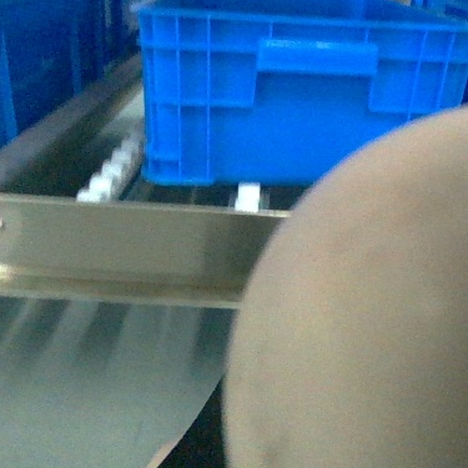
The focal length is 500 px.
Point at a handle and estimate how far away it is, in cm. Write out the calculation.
Location: (316, 58)
Endpoints: (259, 55), (377, 60)
Apparent size = √((377 - 259)² + (60 - 55)²) = 118 px
Actual size ≈ 10.6 cm
Depth = focal length × actual size / apparent size = 500 × 10.6 / 118 = 44.9 cm
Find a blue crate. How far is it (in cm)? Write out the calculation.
Location: (275, 74)
Endpoints: (145, 79), (464, 79)
Apparent size = 464 - 145 = 319 px
Actual size ≈ 30.0 cm
Depth = focal length × actual size / apparent size = 500 × 30.0 / 319 = 47.0 cm
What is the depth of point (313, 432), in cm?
7.1
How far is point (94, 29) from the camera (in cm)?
75.3
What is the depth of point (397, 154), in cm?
8.7
